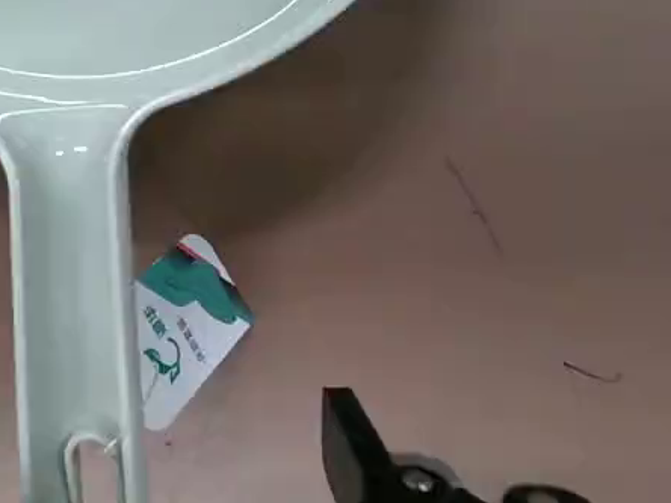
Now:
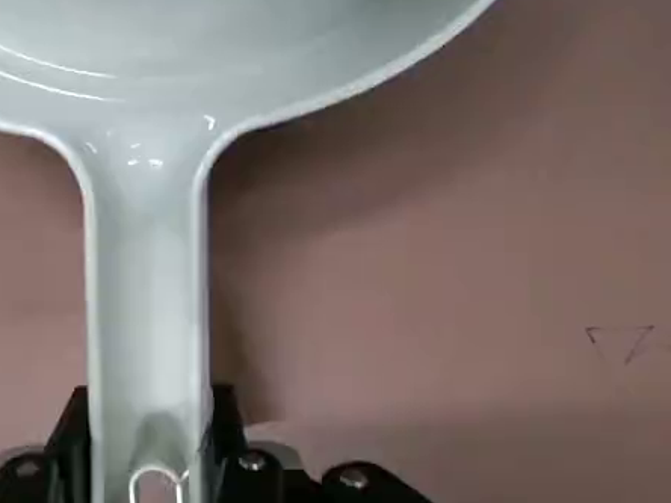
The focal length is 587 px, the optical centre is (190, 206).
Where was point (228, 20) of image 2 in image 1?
out of view
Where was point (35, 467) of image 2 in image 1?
on the gripper
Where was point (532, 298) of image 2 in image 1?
out of view
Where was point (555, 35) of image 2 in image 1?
out of view
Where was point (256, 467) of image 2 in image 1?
on the gripper
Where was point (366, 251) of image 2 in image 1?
out of view
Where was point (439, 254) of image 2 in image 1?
out of view
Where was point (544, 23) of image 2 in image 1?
out of view
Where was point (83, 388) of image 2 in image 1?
on the gripper
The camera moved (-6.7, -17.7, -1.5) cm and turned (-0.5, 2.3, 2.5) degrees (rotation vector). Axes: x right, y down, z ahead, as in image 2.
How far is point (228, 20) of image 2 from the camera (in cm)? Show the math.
Same point in image 1: out of view, so can't triangulate
Depth by eye ≈ 19.5 cm
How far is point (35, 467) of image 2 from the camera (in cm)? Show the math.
Same point in image 1: it moves with the camera, so can't triangulate
Depth by eye ≈ 10.9 cm
